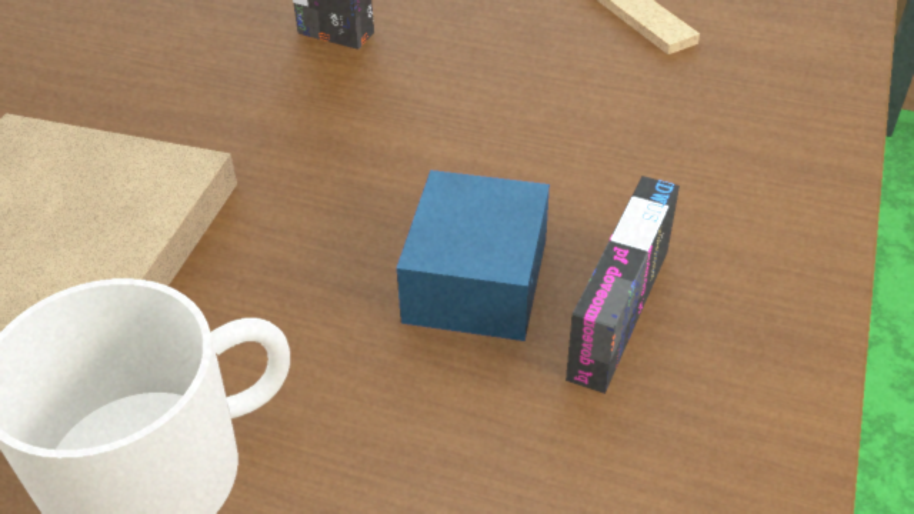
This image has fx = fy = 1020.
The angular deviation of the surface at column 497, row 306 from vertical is 0°.
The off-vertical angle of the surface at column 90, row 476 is 1°.
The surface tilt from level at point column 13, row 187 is 0°.
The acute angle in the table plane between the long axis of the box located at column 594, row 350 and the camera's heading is 25°.
